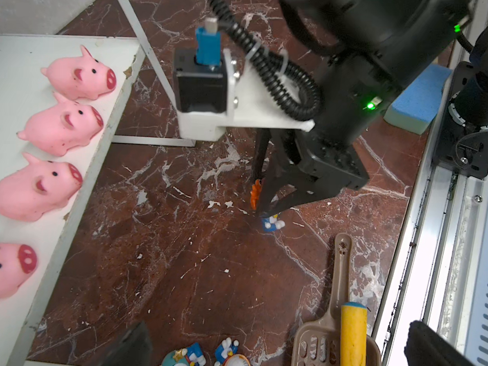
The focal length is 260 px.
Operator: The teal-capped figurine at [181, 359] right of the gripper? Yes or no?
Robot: No
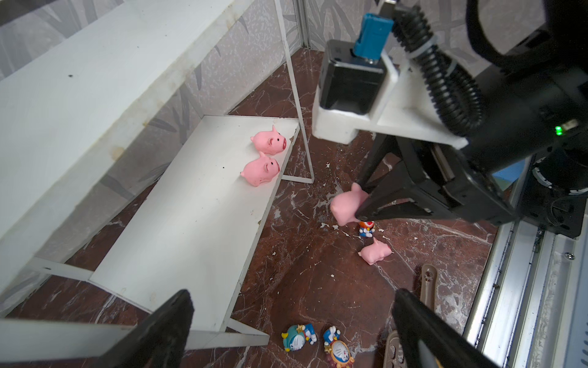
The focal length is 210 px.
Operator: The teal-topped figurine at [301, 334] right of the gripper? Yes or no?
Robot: Yes
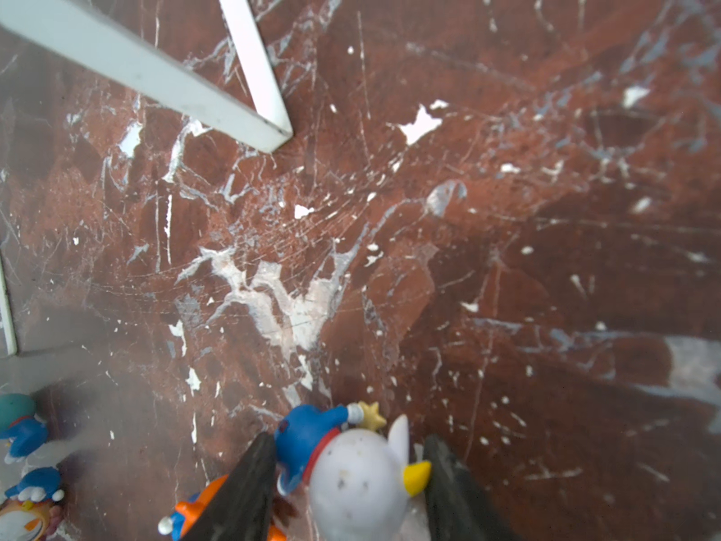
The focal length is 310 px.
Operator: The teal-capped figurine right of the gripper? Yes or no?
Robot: No
